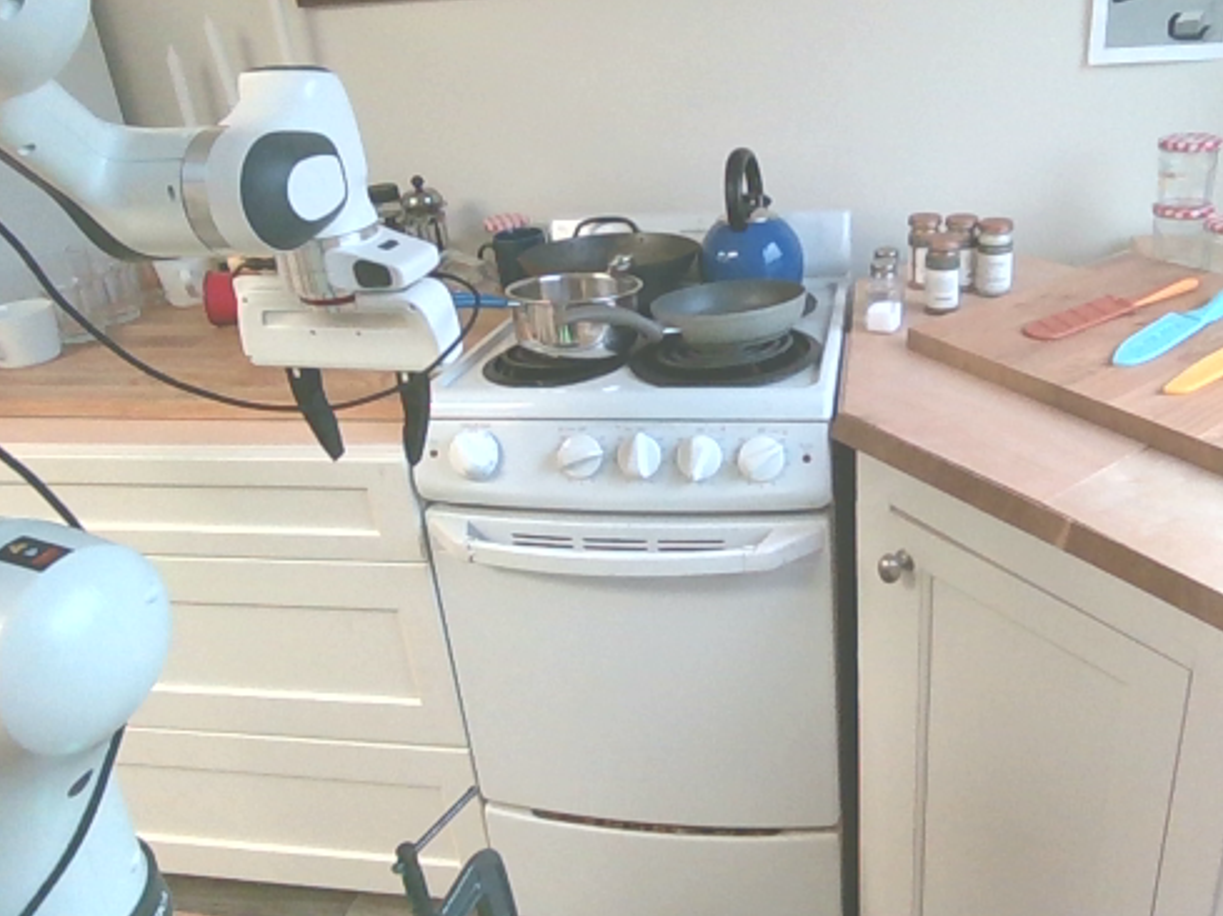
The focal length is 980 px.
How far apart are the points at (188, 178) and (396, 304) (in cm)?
18.5
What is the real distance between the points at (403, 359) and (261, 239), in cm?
17.5
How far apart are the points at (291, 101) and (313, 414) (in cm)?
29.8
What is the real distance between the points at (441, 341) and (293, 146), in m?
0.198
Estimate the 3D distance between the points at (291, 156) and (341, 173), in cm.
5.9
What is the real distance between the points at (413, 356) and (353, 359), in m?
0.061
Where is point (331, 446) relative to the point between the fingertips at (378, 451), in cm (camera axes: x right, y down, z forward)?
-4.3, -0.5, -0.3
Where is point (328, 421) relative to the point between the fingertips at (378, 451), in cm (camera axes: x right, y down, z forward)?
-4.4, -2.8, -0.8
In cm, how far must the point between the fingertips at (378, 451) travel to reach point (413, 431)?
6.0
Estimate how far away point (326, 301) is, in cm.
82.1
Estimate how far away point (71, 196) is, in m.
0.682
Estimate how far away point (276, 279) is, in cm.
85.6
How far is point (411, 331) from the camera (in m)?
0.827
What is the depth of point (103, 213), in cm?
69.7
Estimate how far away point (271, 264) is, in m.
0.851
